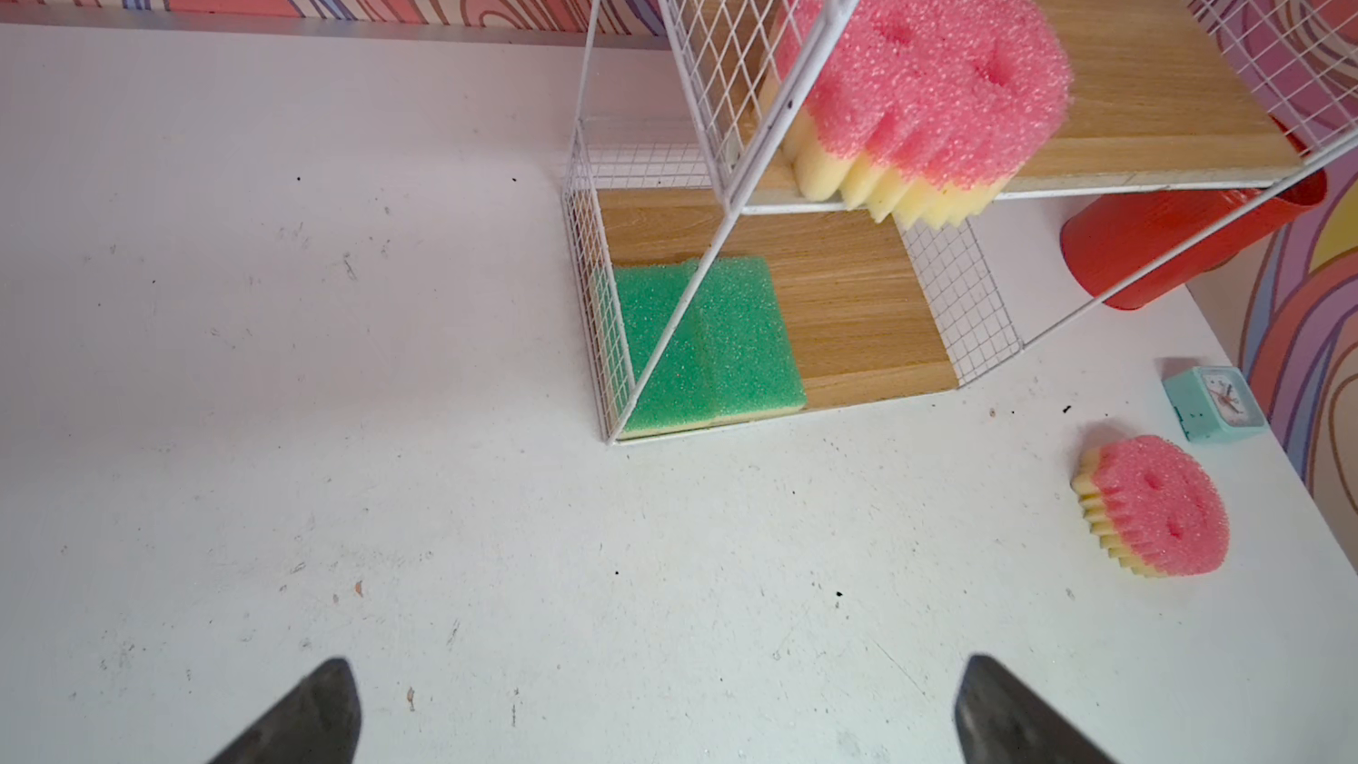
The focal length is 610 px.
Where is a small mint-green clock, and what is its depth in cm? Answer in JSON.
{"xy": [1210, 395], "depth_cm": 53.0}
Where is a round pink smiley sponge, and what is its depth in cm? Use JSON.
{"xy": [1150, 501], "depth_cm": 45.8}
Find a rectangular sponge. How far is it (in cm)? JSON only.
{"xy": [726, 372], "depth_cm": 42.0}
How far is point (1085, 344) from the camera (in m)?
0.561
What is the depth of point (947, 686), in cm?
40.3
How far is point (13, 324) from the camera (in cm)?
35.6
